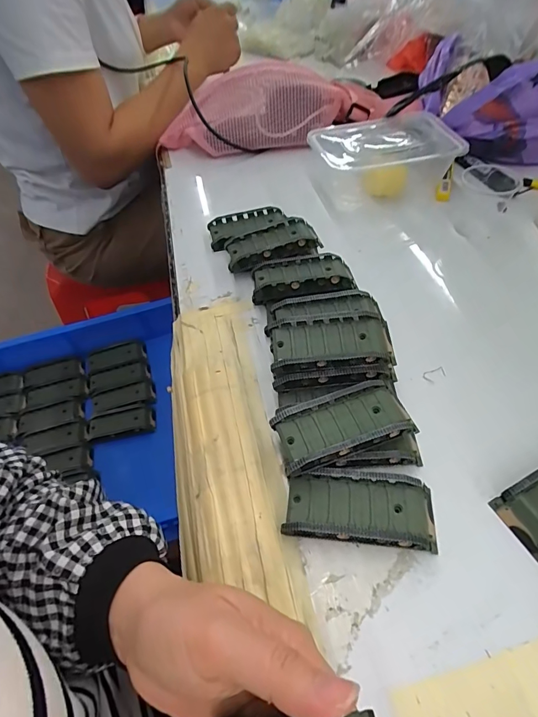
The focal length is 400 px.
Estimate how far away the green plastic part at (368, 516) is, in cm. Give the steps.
Edges: (288, 498), (433, 516)
Actual size: about 9.7 cm
Size in the image = sqrt((433 - 288)^2 + (516 - 498)^2) = 146 px
Depth = focal length * actual size / size in the image = 400 * 9.7 / 146 = 26.6 cm
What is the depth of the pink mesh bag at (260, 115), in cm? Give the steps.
Edges: (165, 132), (388, 105)
Actual size: about 32.8 cm
Size in the image = sqrt((388 - 165)^2 + (132 - 105)^2) = 225 px
Depth = focal length * actual size / size in the image = 400 * 32.8 / 225 = 58.3 cm
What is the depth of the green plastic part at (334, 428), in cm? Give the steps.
Edges: (280, 449), (404, 407)
Actual size: about 9.4 cm
Size in the image = sqrt((404 - 280)^2 + (449 - 407)^2) = 131 px
Depth = focal length * actual size / size in the image = 400 * 9.4 / 131 = 28.7 cm
